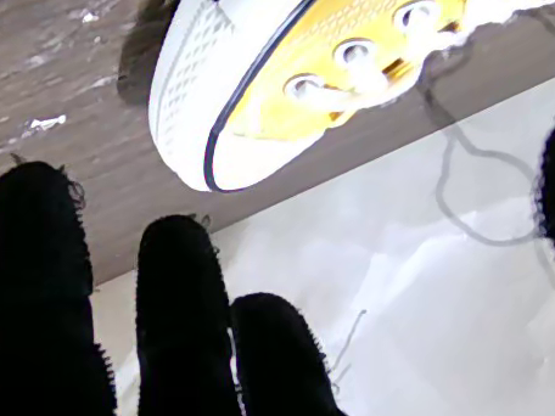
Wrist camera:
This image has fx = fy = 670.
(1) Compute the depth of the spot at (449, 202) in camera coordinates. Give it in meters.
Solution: Maybe 0.694 m.
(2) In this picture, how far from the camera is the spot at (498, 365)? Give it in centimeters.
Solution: Roughly 64.4 cm.
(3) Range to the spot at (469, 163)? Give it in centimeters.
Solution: The spot at (469, 163) sits about 71.6 cm away.
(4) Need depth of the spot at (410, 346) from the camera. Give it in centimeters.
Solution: It's 62.9 cm away.
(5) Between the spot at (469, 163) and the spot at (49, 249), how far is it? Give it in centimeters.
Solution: The distance is about 66.0 cm.
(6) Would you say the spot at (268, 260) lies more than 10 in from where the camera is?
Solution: yes
